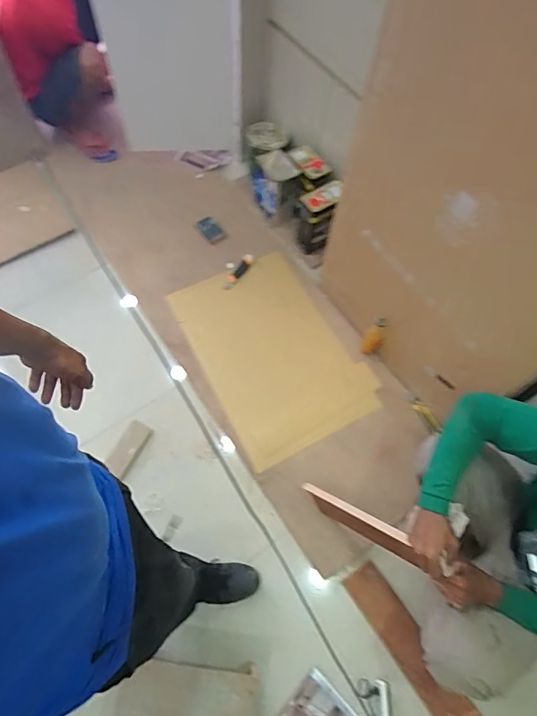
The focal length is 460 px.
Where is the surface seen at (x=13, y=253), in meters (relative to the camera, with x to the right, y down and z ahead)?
(-0.976, -0.401, 1.758)

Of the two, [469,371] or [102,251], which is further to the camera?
[102,251]

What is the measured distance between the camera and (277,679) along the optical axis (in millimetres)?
1194

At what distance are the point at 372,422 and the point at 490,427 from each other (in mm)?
554

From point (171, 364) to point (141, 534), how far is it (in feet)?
3.252

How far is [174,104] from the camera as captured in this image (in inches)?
70.37

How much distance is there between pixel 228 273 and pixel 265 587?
1066 millimetres

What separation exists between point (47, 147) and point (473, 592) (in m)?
2.083

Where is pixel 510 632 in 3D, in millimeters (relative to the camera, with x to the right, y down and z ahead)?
(530, 603, 1008)

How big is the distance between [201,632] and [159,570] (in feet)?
2.398

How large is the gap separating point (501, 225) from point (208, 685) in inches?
46.87

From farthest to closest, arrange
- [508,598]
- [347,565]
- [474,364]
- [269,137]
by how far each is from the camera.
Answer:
[269,137] > [347,565] > [474,364] > [508,598]

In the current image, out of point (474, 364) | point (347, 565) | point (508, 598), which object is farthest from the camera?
point (347, 565)

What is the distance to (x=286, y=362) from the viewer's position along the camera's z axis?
1617 millimetres

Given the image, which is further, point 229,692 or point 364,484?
point 364,484

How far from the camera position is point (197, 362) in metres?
1.595

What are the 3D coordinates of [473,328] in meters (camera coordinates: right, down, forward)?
(0.515, -0.075, 1.156)

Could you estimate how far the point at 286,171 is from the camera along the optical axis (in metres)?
1.671

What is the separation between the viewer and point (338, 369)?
1.599 m

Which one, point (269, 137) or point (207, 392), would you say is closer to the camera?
point (207, 392)

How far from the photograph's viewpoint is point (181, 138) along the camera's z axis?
189.0 centimetres

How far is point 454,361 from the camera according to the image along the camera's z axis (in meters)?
1.253

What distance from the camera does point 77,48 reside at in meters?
1.633
